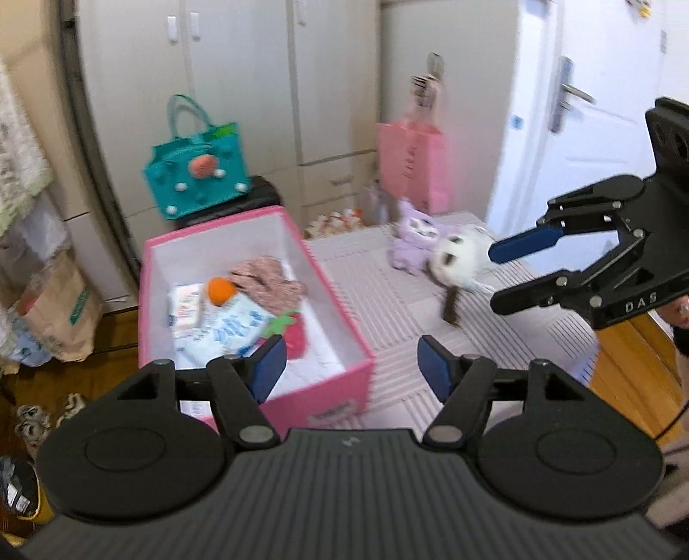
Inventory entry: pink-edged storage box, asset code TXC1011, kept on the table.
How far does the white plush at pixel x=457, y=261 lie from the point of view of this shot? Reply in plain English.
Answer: Relative to the camera, the white plush at pixel x=457, y=261 sits at a depth of 44.2 centimetres.
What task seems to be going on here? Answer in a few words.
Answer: Sorting soft items with a pink-edged box
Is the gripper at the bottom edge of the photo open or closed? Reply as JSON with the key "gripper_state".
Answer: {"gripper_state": "open"}
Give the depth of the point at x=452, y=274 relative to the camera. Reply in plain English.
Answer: The point at x=452, y=274 has a depth from the camera of 44.4 centimetres.
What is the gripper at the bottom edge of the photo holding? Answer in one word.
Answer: Nothing
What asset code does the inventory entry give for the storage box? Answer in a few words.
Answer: TXC1011
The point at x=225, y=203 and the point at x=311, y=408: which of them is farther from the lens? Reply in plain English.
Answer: Comparing the point at x=225, y=203 with the point at x=311, y=408, the object at greater depth is the point at x=225, y=203.
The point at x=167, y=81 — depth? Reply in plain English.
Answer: The point at x=167, y=81 appears at a camera distance of 75.7 centimetres.
